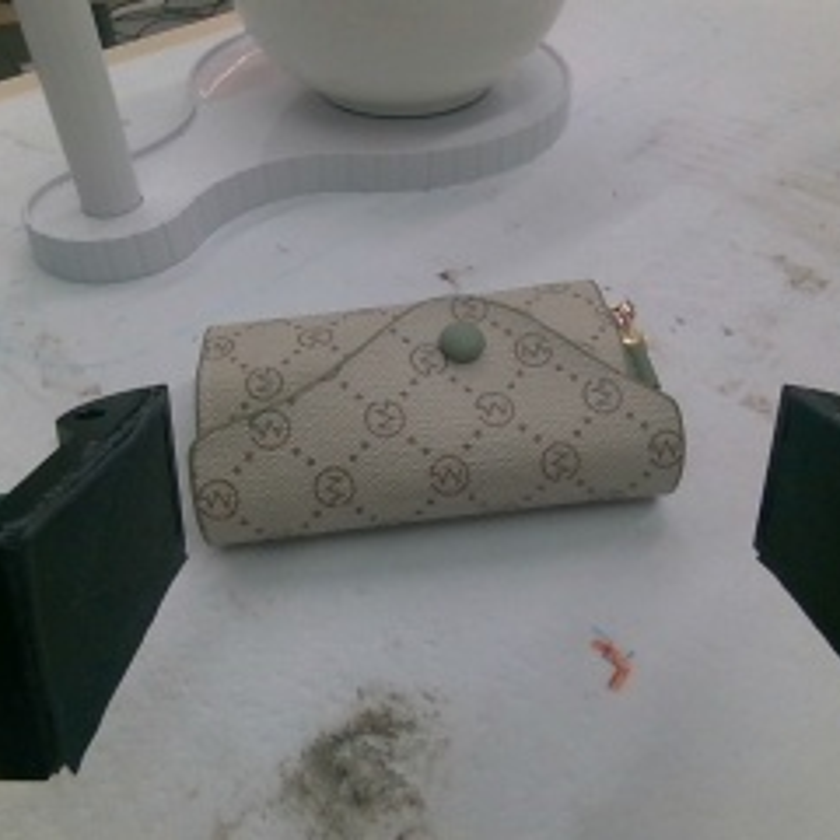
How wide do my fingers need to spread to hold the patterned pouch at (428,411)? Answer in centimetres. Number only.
5.1
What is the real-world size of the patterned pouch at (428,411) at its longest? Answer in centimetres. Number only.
10.1
